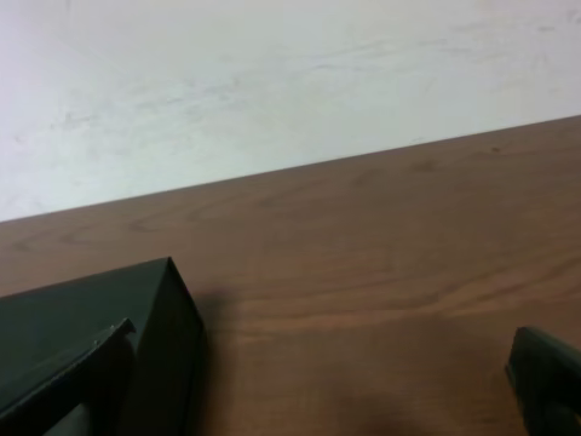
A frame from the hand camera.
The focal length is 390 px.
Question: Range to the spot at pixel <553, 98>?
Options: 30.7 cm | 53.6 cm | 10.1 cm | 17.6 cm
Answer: 53.6 cm

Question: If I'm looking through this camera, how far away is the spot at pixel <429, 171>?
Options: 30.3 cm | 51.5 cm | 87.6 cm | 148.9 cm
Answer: 51.5 cm

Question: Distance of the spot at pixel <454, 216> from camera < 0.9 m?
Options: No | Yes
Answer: Yes

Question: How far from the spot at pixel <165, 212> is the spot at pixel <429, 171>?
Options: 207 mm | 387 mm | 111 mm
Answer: 387 mm

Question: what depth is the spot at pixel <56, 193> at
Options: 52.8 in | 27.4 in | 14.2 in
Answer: 27.4 in

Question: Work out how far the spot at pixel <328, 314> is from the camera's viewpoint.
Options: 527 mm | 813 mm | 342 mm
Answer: 342 mm

